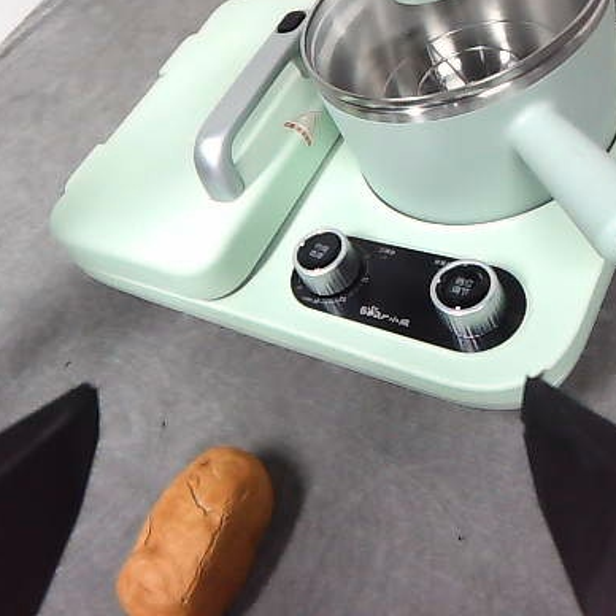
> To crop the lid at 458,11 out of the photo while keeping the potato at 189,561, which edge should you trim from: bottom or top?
top
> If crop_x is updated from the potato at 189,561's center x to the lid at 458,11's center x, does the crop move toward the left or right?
right
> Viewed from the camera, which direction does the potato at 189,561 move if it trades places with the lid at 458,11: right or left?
right
